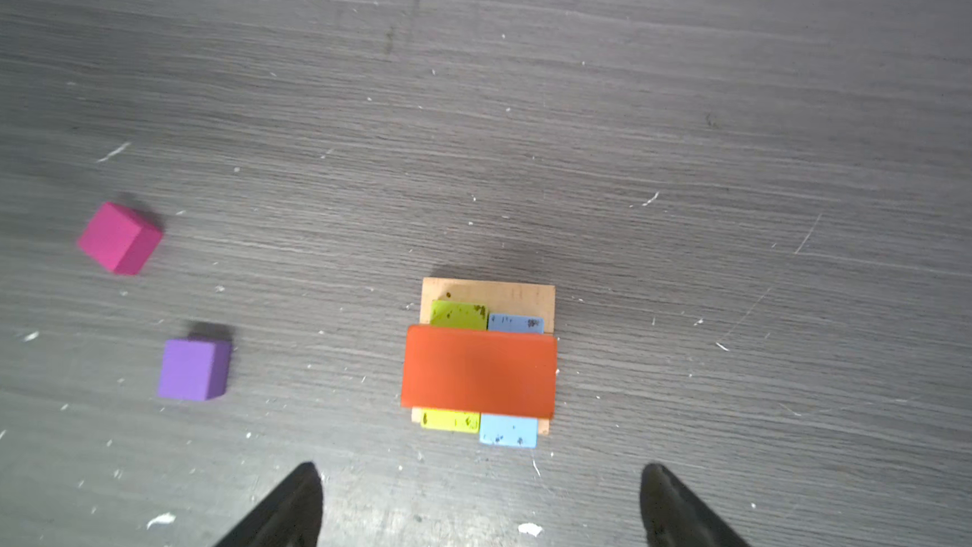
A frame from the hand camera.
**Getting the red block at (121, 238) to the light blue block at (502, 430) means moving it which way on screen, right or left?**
right

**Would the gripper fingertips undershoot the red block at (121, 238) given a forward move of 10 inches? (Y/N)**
N

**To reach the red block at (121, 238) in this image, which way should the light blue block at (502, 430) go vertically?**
up

